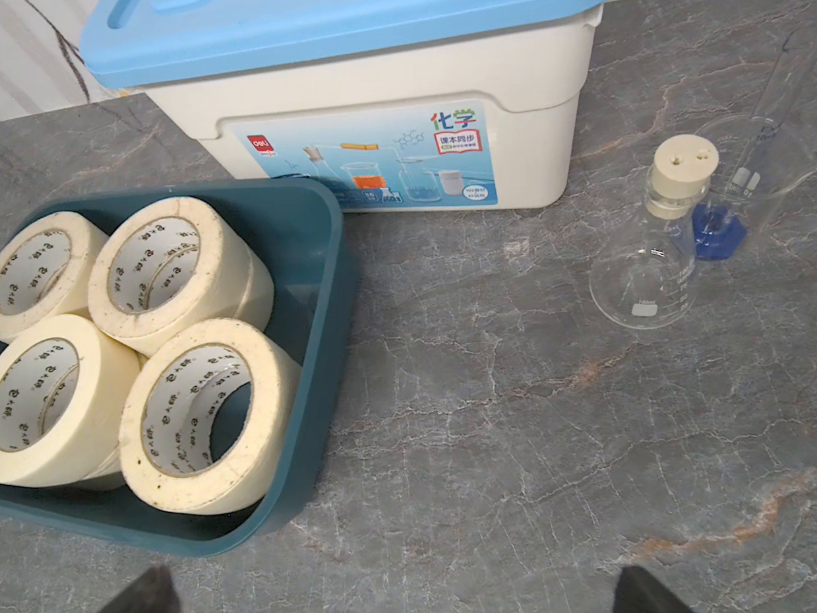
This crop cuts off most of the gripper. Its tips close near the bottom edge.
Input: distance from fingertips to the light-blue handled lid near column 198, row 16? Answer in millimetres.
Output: about 303 mm
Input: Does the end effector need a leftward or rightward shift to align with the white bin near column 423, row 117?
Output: right
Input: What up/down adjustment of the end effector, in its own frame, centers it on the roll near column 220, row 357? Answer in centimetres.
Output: down: 5.9 cm
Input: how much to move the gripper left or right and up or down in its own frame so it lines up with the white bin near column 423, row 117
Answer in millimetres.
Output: right: 18 mm, up: 79 mm
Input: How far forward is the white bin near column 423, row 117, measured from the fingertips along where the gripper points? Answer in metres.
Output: about 0.235 m
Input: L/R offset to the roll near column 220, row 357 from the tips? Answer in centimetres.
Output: left: 11.8 cm
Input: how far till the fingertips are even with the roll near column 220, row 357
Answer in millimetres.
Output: about 205 mm
